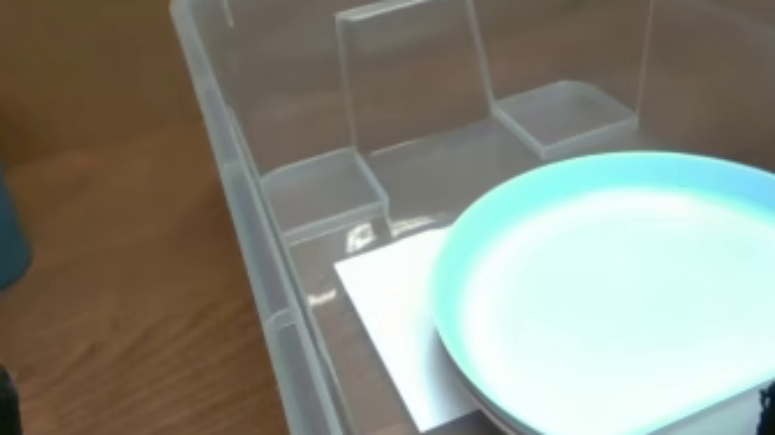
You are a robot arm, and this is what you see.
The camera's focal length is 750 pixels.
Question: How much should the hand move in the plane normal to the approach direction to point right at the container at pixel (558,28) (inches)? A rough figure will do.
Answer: Right 4 inches, down 3 inches

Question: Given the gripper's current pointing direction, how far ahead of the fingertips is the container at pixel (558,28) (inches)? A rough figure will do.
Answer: 17 inches

